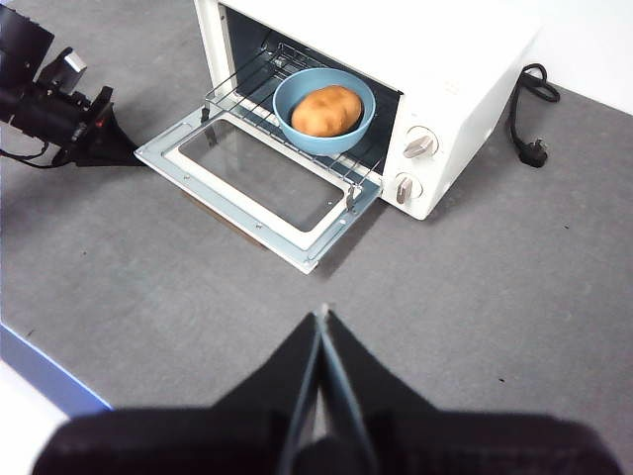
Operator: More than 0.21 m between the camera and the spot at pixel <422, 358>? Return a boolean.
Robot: true
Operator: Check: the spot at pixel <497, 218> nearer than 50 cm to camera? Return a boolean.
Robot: false
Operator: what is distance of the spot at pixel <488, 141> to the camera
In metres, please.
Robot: 0.696 m
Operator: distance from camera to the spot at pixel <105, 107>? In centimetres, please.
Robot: 55.9 cm
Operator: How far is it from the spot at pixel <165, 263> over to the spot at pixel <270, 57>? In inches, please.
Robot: 13.3 in
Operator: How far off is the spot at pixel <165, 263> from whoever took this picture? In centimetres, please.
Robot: 55.2 cm
